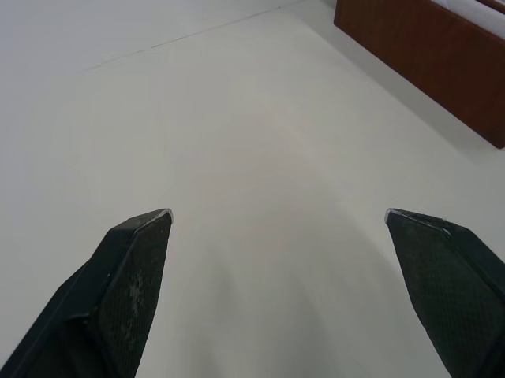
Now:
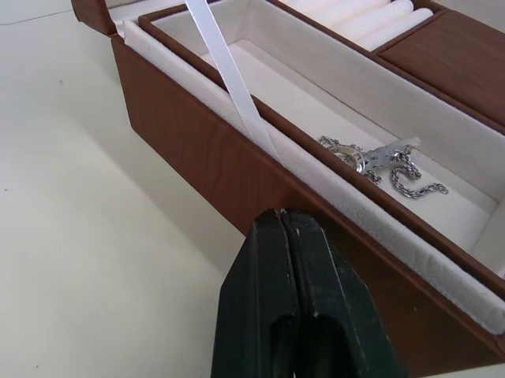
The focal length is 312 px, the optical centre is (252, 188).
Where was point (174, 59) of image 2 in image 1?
out of view
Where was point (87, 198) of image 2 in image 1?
[387, 110]
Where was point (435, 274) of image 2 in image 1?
out of view
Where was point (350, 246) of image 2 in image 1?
out of view
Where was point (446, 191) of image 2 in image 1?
out of view
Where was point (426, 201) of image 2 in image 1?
out of view
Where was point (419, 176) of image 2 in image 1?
out of view
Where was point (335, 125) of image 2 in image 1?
out of view
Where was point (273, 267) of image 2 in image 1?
on the gripper
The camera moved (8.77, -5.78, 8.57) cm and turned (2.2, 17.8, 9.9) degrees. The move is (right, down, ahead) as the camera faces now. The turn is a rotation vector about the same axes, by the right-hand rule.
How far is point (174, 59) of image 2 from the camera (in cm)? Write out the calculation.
Same point in image 1: out of view, so can't triangulate
Depth by eye ≈ 10.7 cm
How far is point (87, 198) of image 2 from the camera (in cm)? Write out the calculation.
Same point in image 1: (387, 110)
Lens distortion: small
Corrected for the turn = (387, 110) rotated by (-2.2, -17.8, -9.9) degrees = (270, 116)
Shift in x = 270 - 87 = 183 px
Pixels from centre = 270 - 252 = 18 px
Depth = (focal length · move right - pixels from centre · move ahead) / shift = (312 · 8.77 - 18 · 8.57) / 183 = (2736.24 - 154.26) / 183 = 2581.98 / 183 = 14.1 cm
